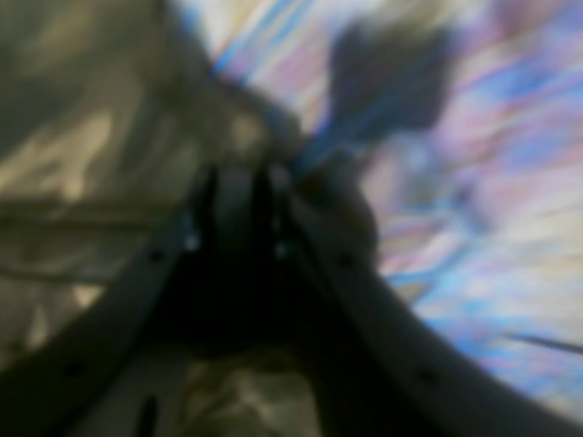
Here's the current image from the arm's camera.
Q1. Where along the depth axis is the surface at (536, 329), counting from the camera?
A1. 23.3 centimetres

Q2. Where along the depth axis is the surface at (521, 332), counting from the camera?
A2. 23.2 centimetres

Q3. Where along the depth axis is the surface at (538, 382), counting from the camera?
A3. 25.0 centimetres

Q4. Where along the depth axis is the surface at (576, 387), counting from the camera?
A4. 25.8 centimetres

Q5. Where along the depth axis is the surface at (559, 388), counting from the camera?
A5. 25.6 centimetres

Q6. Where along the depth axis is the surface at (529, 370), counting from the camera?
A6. 24.5 centimetres

